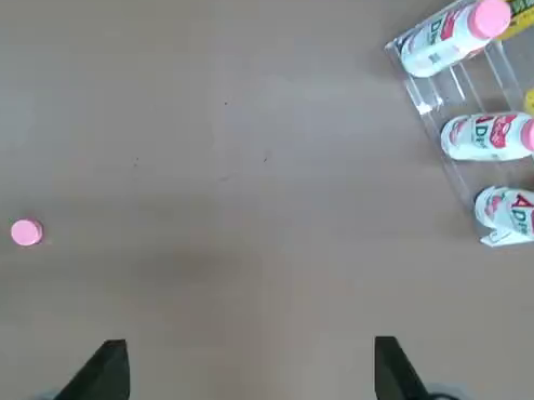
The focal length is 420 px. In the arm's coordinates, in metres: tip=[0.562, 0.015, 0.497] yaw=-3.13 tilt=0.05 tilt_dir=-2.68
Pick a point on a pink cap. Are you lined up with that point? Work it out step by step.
Pink cap: at (491, 14)
Where the gripper would land: (258, 200)
Error right in the picture ≈ 0.243 m
Error up in the picture ≈ 0.214 m
Picture right, in the arm's axes = (cos(yaw), sin(yaw)) = (cos(-3.13), sin(-3.13)) = (-1.000, -0.012)
Picture up, in the arm's axes = (-sin(yaw), cos(yaw)) = (0.012, -1.000)
Move = error right * picture right + error up * picture up = 0.243 * (-1.000, -0.012) + 0.214 * (0.012, -1.000) = (-0.240, -0.217) m
New position = tip + move = (0.562, 0.015) + (-0.240, -0.217) = (0.322, -0.202) m
Distance to move = sqrt((-0.240)^2 + (-0.217)^2) = 0.324 m
Lined up (within 0.02 m)? 0.324 >= 0.02, so no
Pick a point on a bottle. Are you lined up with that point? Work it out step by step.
Bottle: at (461, 30)
Where the gripper would land: (258, 200)
Error right in the picture ≈ 0.225 m
Error up in the picture ≈ 0.205 m
Picture right, in the arm's axes = (cos(yaw), sin(yaw)) = (cos(-3.13), sin(-3.13)) = (-1.000, -0.012)
Picture up, in the arm's axes = (-sin(yaw), cos(yaw)) = (0.012, -1.000)
Move = error right * picture right + error up * picture up = 0.225 * (-1.000, -0.012) + 0.205 * (0.012, -1.000) = (-0.223, -0.208) m
New position = tip + move = (0.562, 0.015) + (-0.223, -0.208) = (0.339, -0.193) m
Distance to move = sqrt((-0.223)^2 + (-0.208)^2) = 0.305 m
Lined up (within 0.02 m)? 0.305 >= 0.02, so no
